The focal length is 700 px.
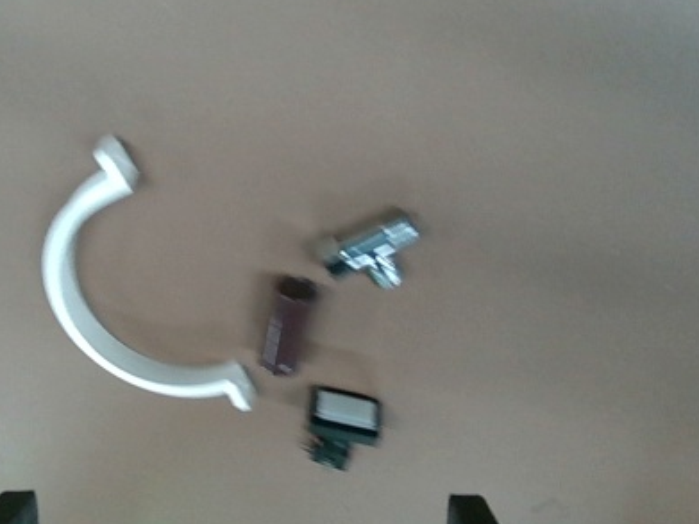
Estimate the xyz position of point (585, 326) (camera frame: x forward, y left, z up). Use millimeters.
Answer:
(465, -153, -42)

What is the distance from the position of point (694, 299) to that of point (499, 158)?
16.1cm

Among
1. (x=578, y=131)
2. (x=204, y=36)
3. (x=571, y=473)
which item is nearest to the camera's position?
(x=204, y=36)

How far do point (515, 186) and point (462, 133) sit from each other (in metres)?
0.047

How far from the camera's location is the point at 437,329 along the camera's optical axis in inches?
18.42

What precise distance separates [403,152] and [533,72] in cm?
8.3

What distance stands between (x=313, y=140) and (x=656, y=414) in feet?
1.006

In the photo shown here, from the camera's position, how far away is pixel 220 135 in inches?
16.01

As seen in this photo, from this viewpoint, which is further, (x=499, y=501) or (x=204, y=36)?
(x=499, y=501)

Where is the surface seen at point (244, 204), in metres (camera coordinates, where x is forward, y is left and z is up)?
(0.427, 0.066, 0.036)

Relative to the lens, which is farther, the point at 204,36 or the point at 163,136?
the point at 163,136

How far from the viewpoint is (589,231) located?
435 millimetres

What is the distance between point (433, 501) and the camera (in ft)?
1.772

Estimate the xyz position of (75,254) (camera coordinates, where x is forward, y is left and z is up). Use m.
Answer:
(0.444, 0.181, 0.005)

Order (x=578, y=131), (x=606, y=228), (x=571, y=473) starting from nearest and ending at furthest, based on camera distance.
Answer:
(x=578, y=131), (x=606, y=228), (x=571, y=473)

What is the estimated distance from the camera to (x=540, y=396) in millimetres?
492

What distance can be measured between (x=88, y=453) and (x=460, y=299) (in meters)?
0.310

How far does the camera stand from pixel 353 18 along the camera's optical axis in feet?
1.238

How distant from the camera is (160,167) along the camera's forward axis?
416mm

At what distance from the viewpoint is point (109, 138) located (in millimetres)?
407

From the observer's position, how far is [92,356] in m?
0.456

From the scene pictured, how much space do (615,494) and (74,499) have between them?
42.5 centimetres

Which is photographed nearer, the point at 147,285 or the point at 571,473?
the point at 147,285
